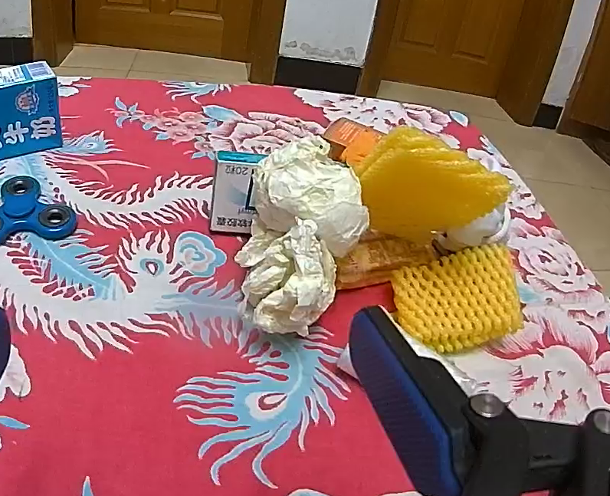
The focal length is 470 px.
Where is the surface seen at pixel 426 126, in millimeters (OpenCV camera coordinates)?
(139, -127, 500)

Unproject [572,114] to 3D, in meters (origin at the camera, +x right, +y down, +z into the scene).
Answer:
(1.439, -0.603, 2.105)

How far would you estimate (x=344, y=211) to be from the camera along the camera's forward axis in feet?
0.78

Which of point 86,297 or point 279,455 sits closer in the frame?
point 279,455

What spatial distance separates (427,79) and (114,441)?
2231mm

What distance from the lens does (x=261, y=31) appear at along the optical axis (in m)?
1.65

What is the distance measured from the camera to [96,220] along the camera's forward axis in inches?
11.25

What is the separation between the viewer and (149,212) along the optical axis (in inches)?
11.94

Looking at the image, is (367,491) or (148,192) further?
(148,192)

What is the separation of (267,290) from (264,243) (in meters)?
0.03

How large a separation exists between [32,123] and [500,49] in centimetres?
233.0

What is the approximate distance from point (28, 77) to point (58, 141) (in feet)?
0.20

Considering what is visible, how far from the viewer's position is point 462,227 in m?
0.28

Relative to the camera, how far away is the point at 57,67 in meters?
1.59

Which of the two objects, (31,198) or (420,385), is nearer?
(420,385)

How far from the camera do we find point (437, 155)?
0.758 feet

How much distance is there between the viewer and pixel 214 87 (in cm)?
46.4
